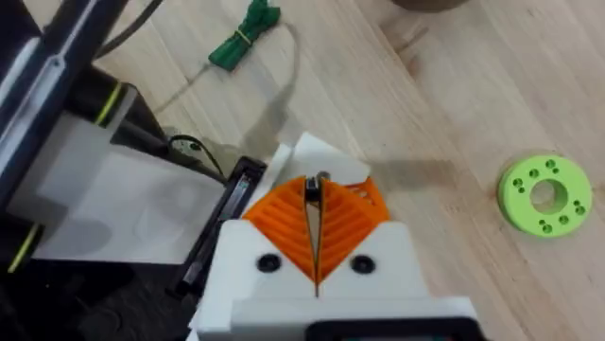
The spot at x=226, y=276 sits 5.1 inches from the camera.
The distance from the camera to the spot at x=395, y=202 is 15.8 inches.
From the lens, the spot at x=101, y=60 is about 17.1 inches away.
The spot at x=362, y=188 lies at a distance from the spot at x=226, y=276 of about 5.1 inches.
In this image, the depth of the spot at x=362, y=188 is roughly 9.3 inches.
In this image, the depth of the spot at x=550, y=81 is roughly 15.2 inches.
